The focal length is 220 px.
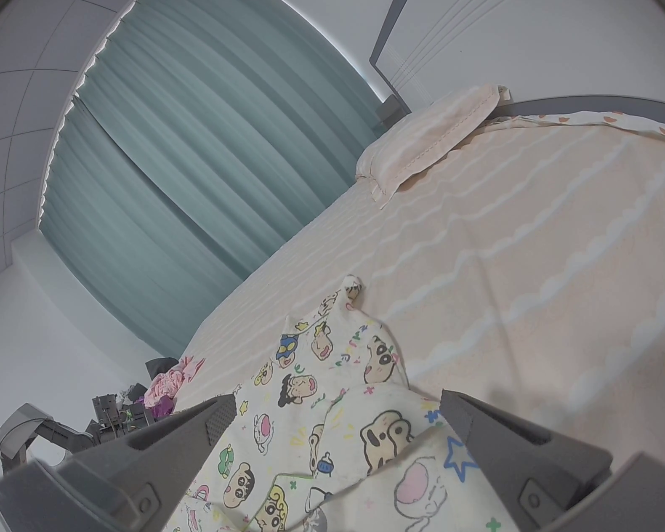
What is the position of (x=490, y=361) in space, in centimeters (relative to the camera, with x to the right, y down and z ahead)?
(10.6, 6.1, 11.7)

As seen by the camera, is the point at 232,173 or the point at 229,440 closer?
the point at 229,440

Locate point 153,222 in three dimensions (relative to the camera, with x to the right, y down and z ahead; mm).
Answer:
(-1430, -385, 1444)

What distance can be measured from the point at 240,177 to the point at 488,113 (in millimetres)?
1409

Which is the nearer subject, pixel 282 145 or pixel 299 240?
pixel 299 240

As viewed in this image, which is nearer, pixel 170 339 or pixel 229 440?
pixel 229 440

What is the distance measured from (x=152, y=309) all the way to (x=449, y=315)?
2537mm

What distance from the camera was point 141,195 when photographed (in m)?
1.349

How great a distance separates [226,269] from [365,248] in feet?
4.977

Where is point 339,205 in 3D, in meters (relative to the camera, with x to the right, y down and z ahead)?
(0.028, -0.262, 0.940)

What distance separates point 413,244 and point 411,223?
0.065 metres

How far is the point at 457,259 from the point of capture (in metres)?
0.212

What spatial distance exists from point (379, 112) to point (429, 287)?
1422mm

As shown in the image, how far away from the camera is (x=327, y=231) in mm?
711

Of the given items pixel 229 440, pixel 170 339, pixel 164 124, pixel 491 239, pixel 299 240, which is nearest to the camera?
pixel 491 239

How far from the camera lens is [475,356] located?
12.8 centimetres

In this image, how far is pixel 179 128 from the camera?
3.920 feet

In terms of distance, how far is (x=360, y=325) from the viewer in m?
0.229

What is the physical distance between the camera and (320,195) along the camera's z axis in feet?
4.766

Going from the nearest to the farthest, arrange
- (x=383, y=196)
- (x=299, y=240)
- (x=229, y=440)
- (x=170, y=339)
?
1. (x=229, y=440)
2. (x=383, y=196)
3. (x=299, y=240)
4. (x=170, y=339)

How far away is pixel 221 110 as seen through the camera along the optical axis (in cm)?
118.0

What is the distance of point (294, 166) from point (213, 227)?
0.747 meters

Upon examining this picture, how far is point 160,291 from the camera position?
67.36 inches
